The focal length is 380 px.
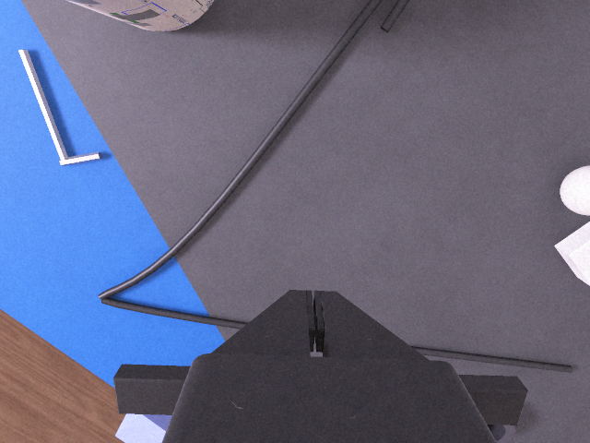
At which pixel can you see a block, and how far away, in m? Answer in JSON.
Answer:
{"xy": [143, 428], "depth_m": 0.265}

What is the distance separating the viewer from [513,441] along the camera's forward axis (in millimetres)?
311

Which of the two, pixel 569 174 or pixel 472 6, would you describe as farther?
pixel 569 174

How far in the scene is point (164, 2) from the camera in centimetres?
15.6

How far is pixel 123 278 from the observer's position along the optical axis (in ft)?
0.857

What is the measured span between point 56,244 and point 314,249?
0.173m

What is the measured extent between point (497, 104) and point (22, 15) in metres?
0.272

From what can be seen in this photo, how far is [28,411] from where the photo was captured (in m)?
0.538

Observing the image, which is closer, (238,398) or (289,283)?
(238,398)

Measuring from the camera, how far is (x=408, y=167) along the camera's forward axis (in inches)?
9.20

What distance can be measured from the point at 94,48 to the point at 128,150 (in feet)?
0.191

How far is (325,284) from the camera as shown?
26.2cm

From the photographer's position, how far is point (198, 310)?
0.270 m

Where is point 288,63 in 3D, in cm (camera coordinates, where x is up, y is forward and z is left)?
(9.0, 21.4, 0.4)

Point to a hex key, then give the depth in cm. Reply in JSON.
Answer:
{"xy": [50, 118], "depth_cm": 22.1}

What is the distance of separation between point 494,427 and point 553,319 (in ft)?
0.325

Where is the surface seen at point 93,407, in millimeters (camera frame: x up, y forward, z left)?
(-302, 612, 327)

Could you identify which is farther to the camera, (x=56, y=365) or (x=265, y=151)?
(x=56, y=365)

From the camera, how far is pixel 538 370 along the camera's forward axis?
0.286 m
